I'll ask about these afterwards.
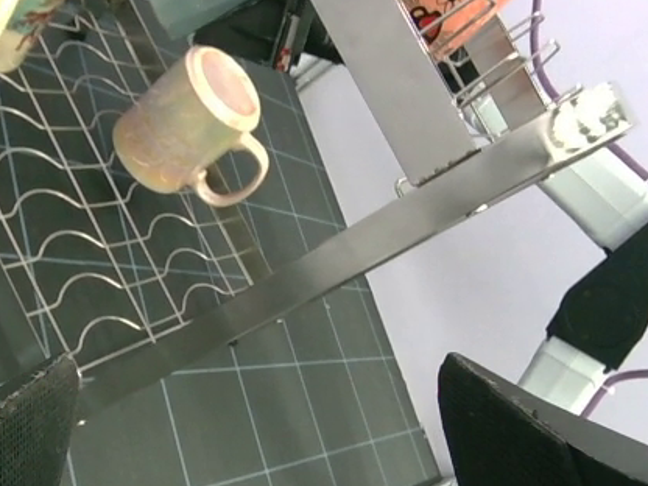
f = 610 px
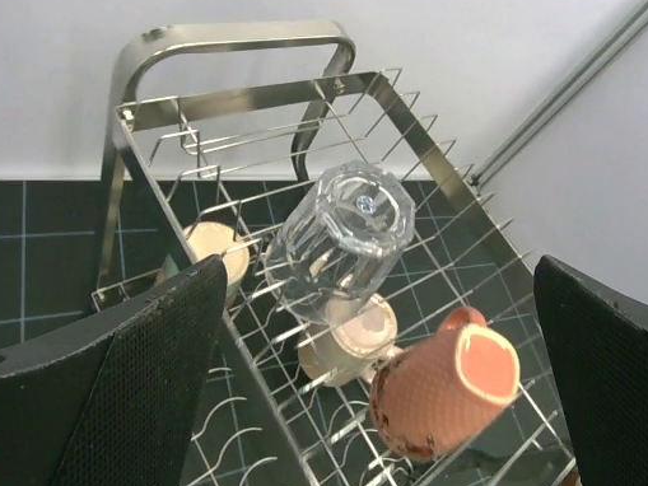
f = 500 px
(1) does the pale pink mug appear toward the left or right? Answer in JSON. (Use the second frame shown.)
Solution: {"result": "right"}
